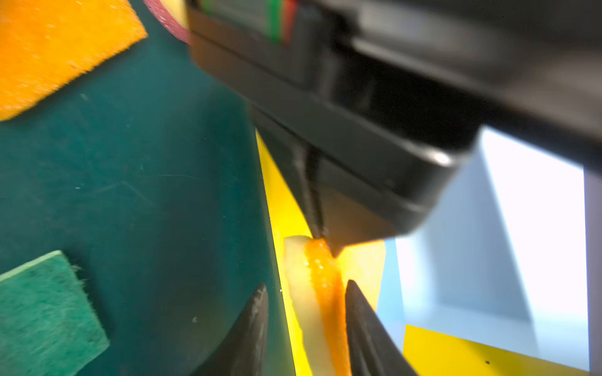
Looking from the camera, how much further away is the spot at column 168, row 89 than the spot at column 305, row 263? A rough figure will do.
~127 mm
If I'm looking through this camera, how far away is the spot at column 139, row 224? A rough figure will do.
~185 mm
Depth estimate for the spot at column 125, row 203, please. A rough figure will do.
~177 mm
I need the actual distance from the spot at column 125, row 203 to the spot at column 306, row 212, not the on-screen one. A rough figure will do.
~185 mm
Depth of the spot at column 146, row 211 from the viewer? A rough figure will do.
~189 mm
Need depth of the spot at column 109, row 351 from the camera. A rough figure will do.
~163 mm
